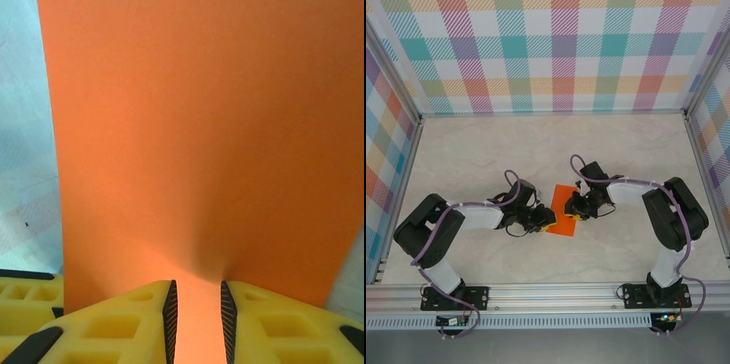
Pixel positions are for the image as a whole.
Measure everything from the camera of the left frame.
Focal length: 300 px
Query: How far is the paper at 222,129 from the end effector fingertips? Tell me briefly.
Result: The distance from the fingertips to the paper at 222,129 is 54 millimeters.
